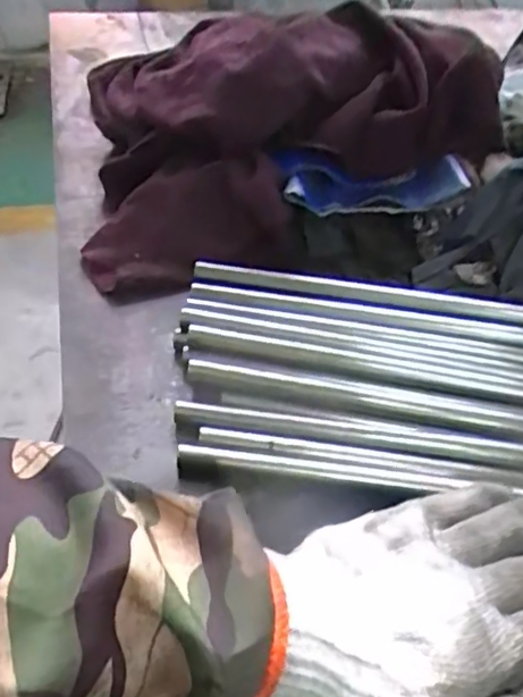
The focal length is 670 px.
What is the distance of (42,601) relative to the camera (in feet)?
0.685

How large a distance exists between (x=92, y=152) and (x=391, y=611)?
480 millimetres

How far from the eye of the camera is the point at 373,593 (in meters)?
0.275

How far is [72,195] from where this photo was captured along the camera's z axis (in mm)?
545

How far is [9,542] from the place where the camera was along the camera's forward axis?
0.213 m

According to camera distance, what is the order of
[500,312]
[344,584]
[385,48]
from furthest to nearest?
[385,48], [500,312], [344,584]

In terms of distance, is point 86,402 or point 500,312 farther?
point 500,312

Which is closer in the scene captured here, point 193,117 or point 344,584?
point 344,584

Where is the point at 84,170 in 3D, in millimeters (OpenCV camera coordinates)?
(-149, -150, 566)

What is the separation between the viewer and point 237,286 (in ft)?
1.534

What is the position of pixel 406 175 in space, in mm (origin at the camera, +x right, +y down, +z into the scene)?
(112, -133, 516)

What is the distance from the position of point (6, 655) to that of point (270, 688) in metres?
0.093

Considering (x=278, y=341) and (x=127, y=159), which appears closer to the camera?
(x=278, y=341)

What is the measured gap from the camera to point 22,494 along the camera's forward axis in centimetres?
23.5

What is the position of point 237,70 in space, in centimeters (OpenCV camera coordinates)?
(-1.8, -20.8, 50.4)

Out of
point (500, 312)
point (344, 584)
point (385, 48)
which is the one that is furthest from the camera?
point (385, 48)

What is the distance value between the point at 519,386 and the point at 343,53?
0.286m

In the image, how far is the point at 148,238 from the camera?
49.4 cm

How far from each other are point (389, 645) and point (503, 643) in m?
0.055

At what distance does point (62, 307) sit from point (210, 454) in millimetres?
165

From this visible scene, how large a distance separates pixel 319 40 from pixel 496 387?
29.6 centimetres

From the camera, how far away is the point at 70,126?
24.40 inches

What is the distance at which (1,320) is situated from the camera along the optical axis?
1.394 meters
